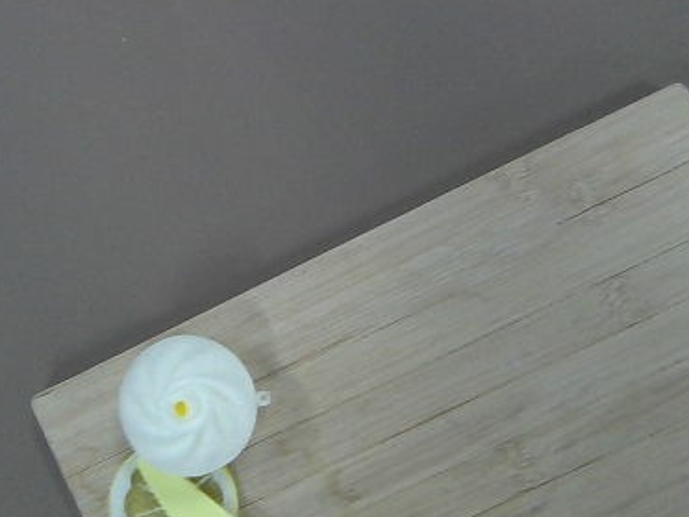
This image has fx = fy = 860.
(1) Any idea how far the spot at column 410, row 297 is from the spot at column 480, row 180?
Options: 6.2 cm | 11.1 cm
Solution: 6.2 cm
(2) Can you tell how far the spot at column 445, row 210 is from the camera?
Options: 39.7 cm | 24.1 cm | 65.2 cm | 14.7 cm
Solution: 39.7 cm
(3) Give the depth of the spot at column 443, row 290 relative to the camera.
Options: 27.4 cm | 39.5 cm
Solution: 39.5 cm
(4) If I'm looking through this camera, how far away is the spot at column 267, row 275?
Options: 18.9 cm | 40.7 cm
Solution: 40.7 cm
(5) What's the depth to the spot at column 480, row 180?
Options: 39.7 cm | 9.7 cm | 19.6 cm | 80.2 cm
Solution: 39.7 cm
